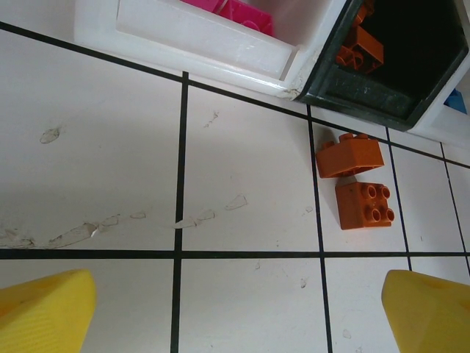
* **measured depth of the orange brick seen at 363,205 (mm):** 198
* **the orange brick seen at 363,205 width estimate (mm):** 36
